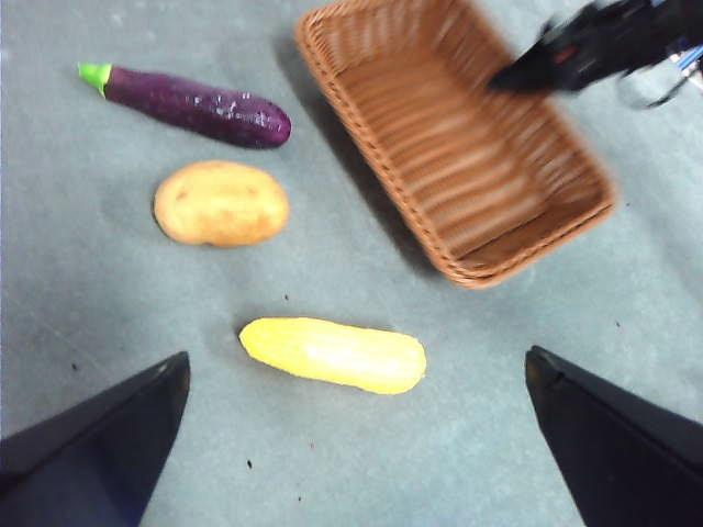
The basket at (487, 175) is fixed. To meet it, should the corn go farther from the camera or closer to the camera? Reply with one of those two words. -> Farther.
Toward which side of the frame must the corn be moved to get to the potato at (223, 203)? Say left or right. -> Left.
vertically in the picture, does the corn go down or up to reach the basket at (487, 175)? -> Up.
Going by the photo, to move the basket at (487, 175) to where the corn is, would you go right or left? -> Left.
